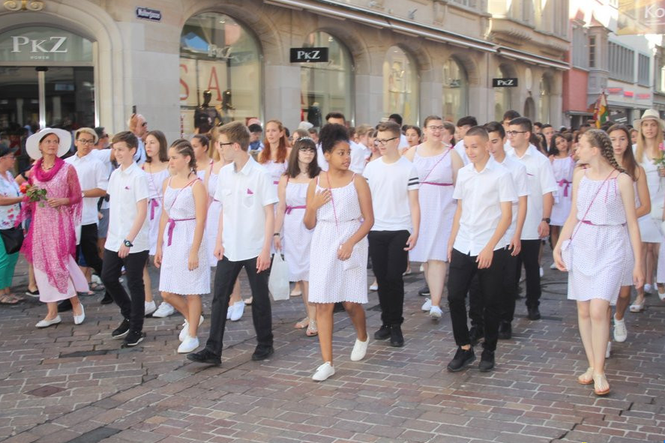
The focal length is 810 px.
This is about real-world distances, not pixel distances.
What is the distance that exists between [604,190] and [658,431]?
172 cm

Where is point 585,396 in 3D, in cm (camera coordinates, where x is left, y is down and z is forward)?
(-176, 121, 565)

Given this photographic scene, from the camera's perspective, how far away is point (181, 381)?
6195 mm

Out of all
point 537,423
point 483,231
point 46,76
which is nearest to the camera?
point 537,423

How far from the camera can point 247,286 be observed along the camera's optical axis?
33.2 feet

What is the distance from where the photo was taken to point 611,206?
18.9 feet

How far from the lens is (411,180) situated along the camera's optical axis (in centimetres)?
718

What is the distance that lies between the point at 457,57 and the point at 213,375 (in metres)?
22.9

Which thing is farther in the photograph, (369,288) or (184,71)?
(184,71)

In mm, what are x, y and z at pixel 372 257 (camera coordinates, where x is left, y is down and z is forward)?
(-362, 322, 7278)

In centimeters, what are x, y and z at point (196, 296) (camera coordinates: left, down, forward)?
(114, 63, 687)

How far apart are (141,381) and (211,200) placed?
2.48 m

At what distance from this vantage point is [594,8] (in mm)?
44361

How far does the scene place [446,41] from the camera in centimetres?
2463

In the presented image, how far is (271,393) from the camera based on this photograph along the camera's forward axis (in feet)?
19.2

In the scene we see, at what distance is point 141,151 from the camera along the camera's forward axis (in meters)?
10.3

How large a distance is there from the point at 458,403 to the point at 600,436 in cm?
99

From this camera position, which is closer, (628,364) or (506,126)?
(628,364)

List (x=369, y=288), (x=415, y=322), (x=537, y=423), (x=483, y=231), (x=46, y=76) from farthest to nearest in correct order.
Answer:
(x=46, y=76), (x=369, y=288), (x=415, y=322), (x=483, y=231), (x=537, y=423)

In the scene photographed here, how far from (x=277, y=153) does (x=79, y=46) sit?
7615 mm

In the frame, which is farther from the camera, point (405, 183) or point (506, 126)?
point (506, 126)

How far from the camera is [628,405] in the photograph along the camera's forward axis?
5430mm

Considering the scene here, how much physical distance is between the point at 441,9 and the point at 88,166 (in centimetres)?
1842
